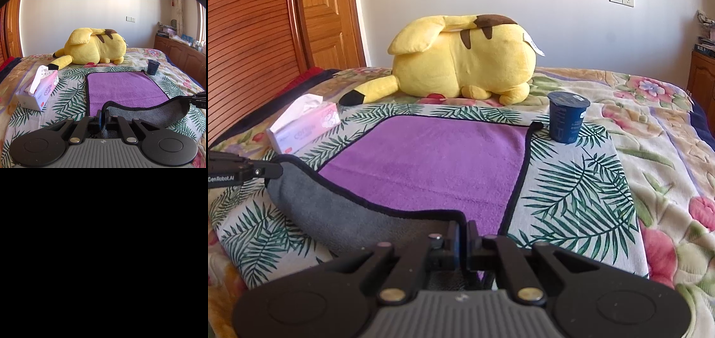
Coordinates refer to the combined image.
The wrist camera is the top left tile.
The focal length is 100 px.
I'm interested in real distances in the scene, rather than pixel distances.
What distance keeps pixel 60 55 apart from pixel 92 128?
24.87 inches

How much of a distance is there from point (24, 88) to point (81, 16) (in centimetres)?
139.0

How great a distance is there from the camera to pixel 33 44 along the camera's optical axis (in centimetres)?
112.0

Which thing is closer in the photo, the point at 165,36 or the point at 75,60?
the point at 75,60

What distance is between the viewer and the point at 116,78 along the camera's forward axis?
0.370m

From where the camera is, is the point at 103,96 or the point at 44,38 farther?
the point at 44,38

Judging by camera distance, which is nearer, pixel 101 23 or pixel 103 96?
pixel 103 96

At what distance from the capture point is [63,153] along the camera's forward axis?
1.73 inches

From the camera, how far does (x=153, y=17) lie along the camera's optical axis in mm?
1203

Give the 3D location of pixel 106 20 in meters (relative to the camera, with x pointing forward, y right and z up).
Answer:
(1.189, 0.038, 1.051)

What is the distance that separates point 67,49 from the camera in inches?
18.13

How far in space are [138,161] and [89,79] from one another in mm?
328

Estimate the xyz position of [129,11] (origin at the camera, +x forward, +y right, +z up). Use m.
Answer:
(1.128, 0.418, 1.262)

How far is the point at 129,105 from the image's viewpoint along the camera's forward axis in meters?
0.253

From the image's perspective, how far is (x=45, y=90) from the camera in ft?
0.769

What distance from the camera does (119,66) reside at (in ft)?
1.543

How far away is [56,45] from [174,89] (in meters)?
1.565
